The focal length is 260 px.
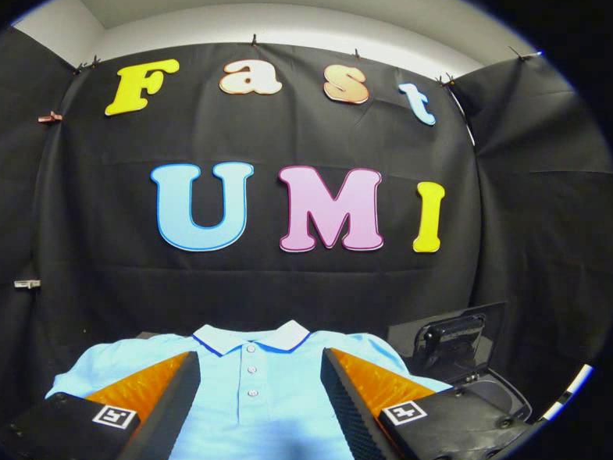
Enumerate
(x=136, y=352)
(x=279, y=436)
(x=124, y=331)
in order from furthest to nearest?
1. (x=124, y=331)
2. (x=136, y=352)
3. (x=279, y=436)

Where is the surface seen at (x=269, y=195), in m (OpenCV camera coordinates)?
(-0.114, -0.126, 0.801)

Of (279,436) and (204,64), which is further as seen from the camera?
(204,64)

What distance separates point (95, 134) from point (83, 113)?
0.552ft

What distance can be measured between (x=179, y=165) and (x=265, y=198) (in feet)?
0.995

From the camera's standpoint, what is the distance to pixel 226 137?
771mm

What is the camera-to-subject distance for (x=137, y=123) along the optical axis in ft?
2.227

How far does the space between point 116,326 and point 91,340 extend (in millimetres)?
170

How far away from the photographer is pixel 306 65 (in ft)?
2.824

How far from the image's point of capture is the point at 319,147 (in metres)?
0.850

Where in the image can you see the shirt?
(254,427)

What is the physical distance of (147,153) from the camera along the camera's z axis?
69.3 centimetres

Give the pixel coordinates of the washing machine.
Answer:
(457, 349)

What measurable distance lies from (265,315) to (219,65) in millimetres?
1090

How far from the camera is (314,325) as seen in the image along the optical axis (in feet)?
2.664

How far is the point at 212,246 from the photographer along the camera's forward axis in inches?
29.47

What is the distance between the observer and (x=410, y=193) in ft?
3.030

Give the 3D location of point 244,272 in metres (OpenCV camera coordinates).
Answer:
(-0.191, 0.151, 0.772)

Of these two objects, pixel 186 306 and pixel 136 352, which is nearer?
pixel 136 352
